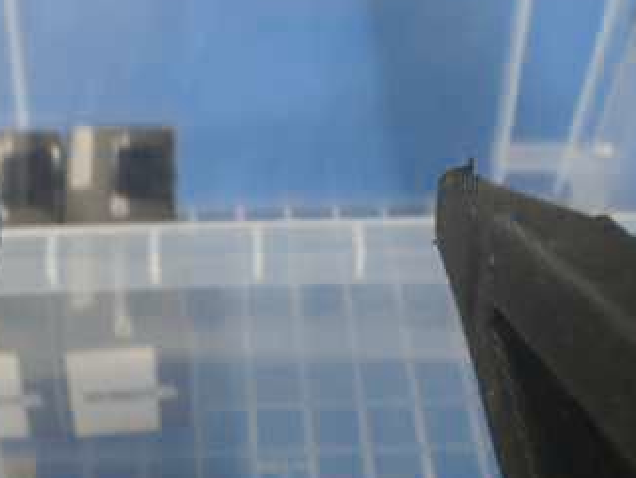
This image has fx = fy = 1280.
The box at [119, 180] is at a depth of 52.2 cm.
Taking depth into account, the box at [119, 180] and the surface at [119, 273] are 16.4 cm apart.
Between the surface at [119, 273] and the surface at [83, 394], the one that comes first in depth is the surface at [119, 273].
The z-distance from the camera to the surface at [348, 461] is 50.1 cm.
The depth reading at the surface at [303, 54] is 55.0 cm.
